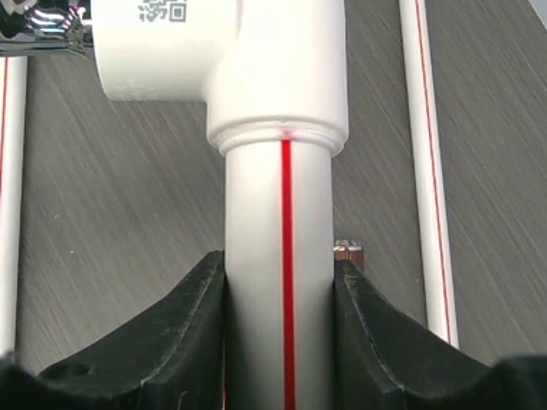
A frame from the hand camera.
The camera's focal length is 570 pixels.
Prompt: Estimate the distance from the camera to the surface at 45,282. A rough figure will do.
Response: Close to 49 cm.

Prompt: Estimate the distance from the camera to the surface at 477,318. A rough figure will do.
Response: Close to 53 cm.

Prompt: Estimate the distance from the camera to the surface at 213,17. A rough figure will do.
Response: Close to 12 cm.

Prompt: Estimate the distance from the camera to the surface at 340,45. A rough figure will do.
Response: Close to 14 cm.

